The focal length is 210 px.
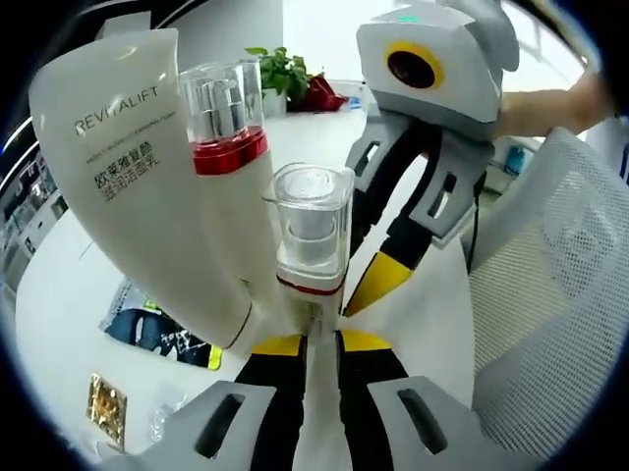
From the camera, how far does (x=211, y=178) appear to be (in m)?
0.08

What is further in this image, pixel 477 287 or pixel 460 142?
pixel 477 287

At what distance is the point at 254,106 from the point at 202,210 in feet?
0.18

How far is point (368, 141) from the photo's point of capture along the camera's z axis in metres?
0.12

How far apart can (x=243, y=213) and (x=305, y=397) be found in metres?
0.12

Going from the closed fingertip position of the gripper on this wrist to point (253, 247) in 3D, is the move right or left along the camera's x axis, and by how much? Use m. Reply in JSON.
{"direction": "left", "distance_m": 0.033}

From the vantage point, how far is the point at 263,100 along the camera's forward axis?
0.71m

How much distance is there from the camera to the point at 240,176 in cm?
8.3

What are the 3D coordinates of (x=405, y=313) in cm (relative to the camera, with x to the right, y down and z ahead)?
(7.2, 6.5, 15.4)

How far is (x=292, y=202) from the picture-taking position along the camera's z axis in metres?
0.06

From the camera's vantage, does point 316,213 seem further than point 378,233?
No

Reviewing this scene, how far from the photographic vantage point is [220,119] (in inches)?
2.77

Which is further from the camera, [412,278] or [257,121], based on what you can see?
[412,278]

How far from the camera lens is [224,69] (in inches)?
2.34

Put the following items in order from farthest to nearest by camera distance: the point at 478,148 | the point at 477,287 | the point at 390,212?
the point at 390,212, the point at 477,287, the point at 478,148

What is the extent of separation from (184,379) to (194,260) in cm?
11.8

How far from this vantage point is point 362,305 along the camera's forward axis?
11.2 cm

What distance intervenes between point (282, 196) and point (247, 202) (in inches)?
1.50

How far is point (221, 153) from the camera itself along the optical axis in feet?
0.25

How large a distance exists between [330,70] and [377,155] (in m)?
2.30

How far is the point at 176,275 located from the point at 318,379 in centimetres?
11.3

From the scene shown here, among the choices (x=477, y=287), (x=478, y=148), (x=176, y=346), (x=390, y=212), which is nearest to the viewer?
(x=478, y=148)

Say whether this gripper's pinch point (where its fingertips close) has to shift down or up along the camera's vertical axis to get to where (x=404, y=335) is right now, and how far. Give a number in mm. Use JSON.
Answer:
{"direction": "down", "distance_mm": 28}

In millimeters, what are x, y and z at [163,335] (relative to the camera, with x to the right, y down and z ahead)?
(-135, 87, 128)

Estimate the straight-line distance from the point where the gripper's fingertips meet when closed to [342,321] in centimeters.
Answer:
3.8

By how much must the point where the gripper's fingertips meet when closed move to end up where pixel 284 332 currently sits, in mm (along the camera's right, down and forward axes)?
(-23, 23, 21)

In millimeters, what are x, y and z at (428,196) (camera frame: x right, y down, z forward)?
(58, -21, 98)
